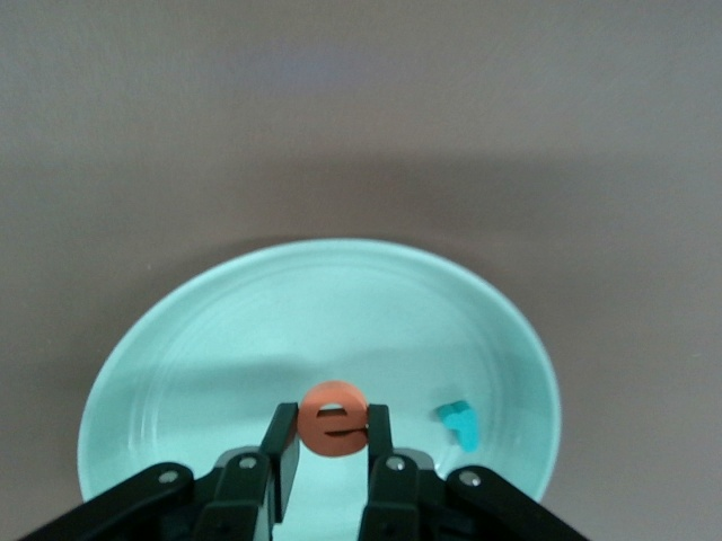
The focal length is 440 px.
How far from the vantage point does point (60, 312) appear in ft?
0.572

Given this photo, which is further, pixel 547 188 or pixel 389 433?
pixel 547 188

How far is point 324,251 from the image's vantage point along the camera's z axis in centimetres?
15.9

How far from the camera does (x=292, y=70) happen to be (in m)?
0.158

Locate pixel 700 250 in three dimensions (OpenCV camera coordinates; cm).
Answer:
(15.8, -1.0, 20.3)

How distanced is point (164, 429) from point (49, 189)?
108mm

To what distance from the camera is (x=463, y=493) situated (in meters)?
0.104

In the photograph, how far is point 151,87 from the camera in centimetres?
15.4

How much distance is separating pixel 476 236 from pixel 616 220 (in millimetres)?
65

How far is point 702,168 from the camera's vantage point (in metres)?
0.190

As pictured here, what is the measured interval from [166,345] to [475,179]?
140 millimetres

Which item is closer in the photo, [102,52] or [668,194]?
[102,52]

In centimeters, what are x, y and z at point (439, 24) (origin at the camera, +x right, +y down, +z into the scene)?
(2.8, -9.1, 15.9)

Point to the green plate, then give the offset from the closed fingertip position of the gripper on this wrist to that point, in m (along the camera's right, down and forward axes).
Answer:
(203, 371), offset (-0.057, -0.018, 0.021)

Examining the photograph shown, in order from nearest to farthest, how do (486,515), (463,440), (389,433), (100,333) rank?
(486,515) < (389,433) < (100,333) < (463,440)

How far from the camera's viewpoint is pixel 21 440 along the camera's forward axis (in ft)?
0.622

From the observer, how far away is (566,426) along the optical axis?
225mm

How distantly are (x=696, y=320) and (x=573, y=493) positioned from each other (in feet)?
0.372
